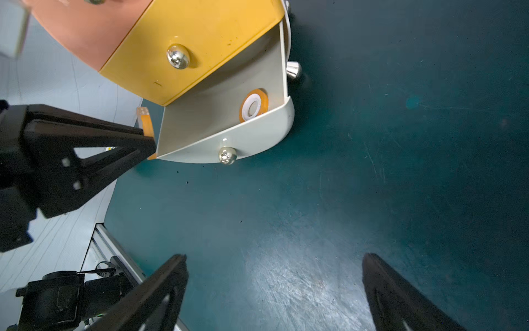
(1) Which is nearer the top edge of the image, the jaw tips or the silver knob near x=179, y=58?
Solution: The silver knob near x=179, y=58 is nearer the top of the image than the jaw tips.
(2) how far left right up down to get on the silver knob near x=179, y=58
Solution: 10.0 cm to the left and 9.3 cm up should do it.
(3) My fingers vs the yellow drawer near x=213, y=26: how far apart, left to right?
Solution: Just about 6.0 cm to the left.
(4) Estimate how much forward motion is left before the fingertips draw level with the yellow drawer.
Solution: Around 16.1 cm to go.
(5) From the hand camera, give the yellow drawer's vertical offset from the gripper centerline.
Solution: Estimate: 11.9 cm up.
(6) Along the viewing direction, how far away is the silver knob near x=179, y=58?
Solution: I'd estimate 19.8 cm.
